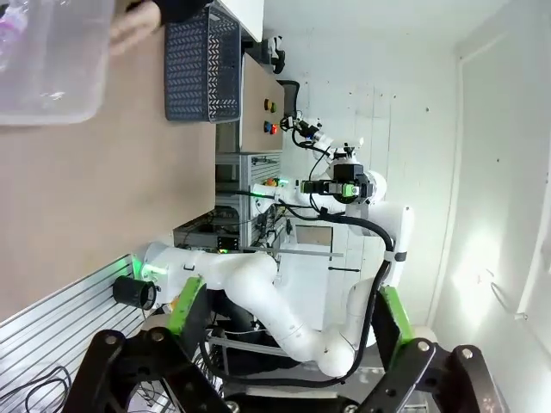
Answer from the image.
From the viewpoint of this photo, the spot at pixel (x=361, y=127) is 278 cm away.
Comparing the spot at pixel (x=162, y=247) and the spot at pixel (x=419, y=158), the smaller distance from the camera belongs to the spot at pixel (x=162, y=247).
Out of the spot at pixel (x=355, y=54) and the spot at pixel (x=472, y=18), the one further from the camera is the spot at pixel (x=355, y=54).
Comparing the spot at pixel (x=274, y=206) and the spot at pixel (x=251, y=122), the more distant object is the spot at pixel (x=274, y=206).
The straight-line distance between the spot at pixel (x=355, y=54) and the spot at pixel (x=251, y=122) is 167 cm.
